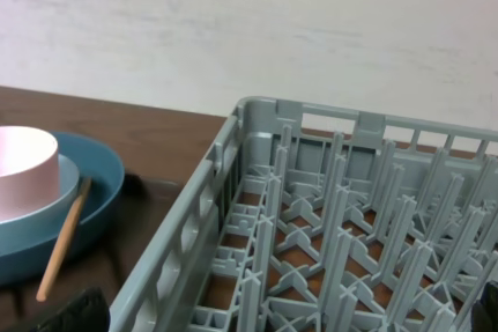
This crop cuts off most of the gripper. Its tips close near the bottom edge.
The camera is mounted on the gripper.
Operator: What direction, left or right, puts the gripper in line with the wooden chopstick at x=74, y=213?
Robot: left
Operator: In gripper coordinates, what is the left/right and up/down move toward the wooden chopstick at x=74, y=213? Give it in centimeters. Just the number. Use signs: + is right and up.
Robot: (-16.3, -7.2)
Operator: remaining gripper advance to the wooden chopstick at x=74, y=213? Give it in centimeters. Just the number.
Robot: 17.6
